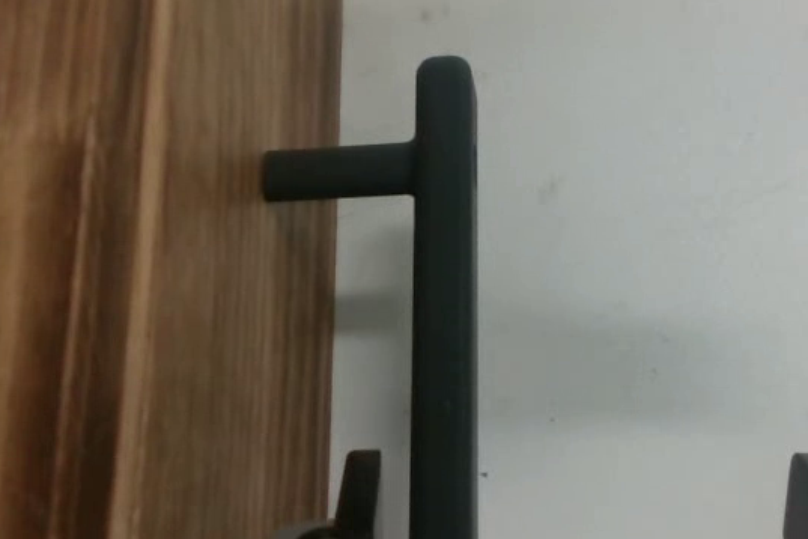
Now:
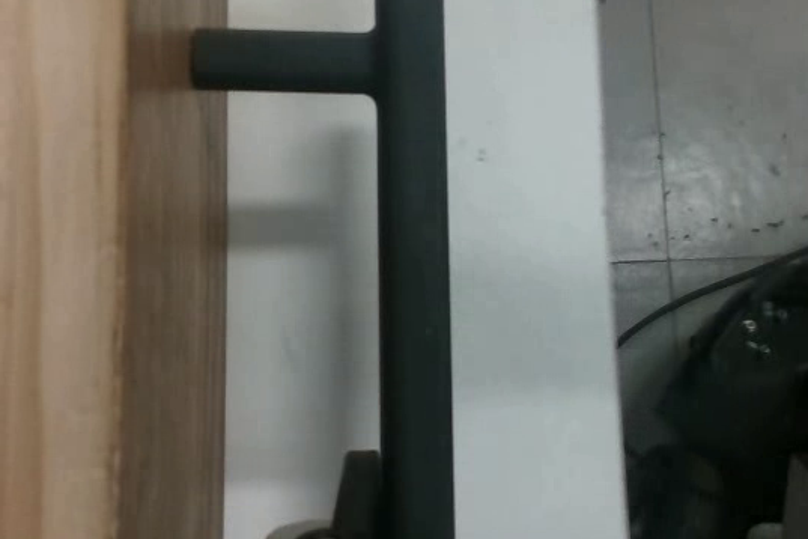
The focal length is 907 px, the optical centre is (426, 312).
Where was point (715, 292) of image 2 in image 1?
out of view
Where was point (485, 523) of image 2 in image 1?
out of view
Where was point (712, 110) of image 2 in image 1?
out of view
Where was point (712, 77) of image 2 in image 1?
out of view
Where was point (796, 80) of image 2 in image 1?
out of view
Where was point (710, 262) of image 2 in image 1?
out of view
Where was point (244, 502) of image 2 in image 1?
out of view
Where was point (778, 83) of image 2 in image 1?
out of view
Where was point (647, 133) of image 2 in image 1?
out of view
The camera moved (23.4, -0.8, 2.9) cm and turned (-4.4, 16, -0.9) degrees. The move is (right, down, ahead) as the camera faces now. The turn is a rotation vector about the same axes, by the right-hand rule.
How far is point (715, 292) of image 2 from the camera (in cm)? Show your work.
In image 1: out of view, so can't triangulate
Depth ≈ 97.7 cm
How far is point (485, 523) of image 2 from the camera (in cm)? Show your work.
In image 1: out of view, so can't triangulate
Depth ≈ 26.2 cm
